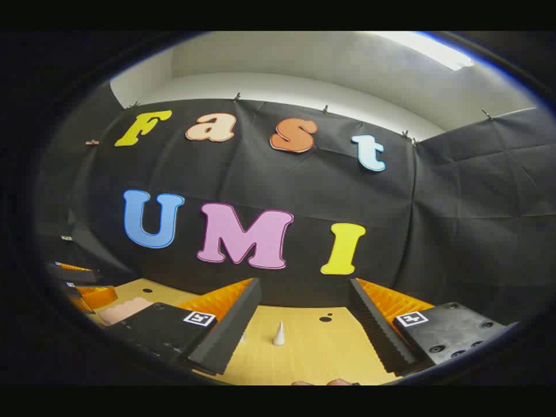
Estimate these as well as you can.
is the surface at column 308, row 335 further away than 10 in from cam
Yes.

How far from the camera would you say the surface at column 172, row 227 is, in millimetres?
664

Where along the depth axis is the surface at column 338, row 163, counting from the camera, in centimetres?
79.4

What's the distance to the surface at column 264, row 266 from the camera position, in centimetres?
72.5

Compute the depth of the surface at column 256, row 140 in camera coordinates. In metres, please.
0.762

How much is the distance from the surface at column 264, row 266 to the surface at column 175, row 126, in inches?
32.5

